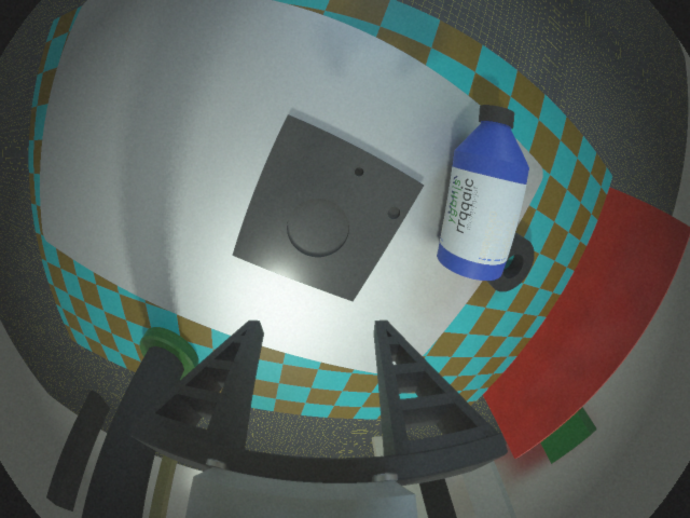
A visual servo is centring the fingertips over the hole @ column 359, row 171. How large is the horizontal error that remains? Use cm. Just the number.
5
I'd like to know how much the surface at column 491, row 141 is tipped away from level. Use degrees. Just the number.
55
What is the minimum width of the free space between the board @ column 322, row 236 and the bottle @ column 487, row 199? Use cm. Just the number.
2
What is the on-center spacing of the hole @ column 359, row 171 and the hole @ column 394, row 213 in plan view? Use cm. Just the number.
5
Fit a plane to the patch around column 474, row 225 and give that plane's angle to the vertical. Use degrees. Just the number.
45
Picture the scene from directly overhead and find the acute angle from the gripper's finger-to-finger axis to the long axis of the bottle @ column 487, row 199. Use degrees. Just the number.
87
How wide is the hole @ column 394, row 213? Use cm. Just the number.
1
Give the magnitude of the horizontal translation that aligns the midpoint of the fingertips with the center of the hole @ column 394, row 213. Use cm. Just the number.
7
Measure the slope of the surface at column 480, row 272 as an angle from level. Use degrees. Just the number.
19
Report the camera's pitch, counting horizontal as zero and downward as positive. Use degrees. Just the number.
62
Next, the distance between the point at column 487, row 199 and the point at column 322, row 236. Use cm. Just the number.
14
